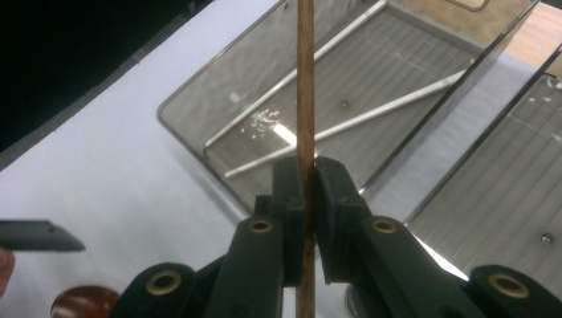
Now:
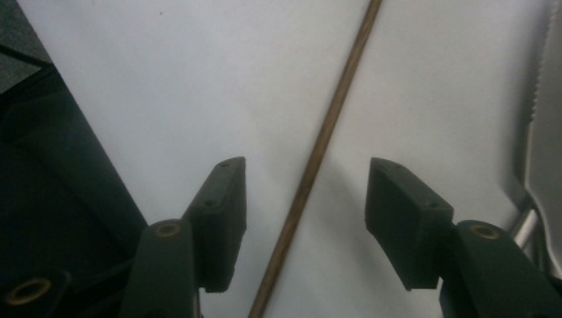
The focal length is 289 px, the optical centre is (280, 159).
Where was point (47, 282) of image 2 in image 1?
on the gripper
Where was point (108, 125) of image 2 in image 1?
out of view
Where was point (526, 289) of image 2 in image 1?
on the gripper
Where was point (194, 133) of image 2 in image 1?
out of view
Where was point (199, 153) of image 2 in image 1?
out of view
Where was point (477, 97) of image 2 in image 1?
out of view
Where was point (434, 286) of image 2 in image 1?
on the gripper
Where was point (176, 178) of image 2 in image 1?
out of view
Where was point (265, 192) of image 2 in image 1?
out of view
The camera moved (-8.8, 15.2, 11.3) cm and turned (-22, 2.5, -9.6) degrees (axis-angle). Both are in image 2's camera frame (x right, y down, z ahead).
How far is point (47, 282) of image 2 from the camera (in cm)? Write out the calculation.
In image 1: it moves with the camera, so can't triangulate
Depth by eye: about 5.4 cm
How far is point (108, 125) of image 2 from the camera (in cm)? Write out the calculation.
In image 1: out of view, so can't triangulate
Depth by eye: about 14.7 cm
